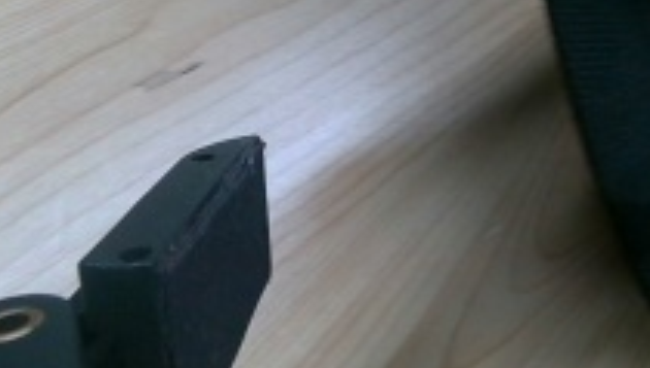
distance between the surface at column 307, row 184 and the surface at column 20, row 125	7.3 centimetres.
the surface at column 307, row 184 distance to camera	18.5 centimetres.
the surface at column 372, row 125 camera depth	20.0 centimetres.
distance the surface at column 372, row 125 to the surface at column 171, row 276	13.2 centimetres.
